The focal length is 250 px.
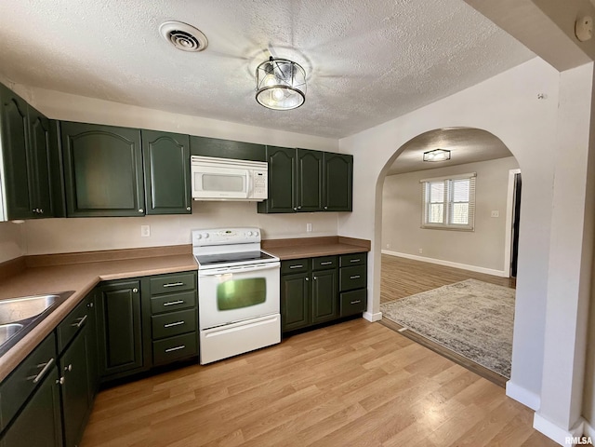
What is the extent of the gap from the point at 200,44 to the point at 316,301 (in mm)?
2516

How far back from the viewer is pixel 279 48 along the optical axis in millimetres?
1567

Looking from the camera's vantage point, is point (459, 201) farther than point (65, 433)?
Yes

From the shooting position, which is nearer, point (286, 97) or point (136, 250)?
point (286, 97)

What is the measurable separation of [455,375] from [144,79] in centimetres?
351

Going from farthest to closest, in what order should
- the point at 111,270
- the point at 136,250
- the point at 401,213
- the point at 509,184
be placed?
the point at 401,213, the point at 509,184, the point at 136,250, the point at 111,270

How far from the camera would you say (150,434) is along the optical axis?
61.4 inches

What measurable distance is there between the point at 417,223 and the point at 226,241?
5539 millimetres

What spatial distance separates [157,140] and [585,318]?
134 inches

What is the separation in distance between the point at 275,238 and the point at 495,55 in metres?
2.60

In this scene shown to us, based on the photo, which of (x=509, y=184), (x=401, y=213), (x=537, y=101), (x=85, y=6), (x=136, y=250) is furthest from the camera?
(x=401, y=213)

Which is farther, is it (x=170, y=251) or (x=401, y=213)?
(x=401, y=213)

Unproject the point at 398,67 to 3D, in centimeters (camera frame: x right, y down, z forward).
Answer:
(72, -112, 178)

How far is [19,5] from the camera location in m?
1.21

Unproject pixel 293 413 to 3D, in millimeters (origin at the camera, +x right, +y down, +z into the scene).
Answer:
(-29, 1321, 1718)

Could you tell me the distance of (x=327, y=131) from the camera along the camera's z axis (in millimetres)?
3266

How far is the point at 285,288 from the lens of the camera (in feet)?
8.66

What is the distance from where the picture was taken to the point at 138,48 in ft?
5.08

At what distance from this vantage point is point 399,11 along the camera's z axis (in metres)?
1.27

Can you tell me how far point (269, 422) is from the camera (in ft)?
5.42

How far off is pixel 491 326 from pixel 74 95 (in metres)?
4.99

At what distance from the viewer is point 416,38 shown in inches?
58.0

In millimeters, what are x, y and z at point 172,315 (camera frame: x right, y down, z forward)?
(-1077, 789, 2129)
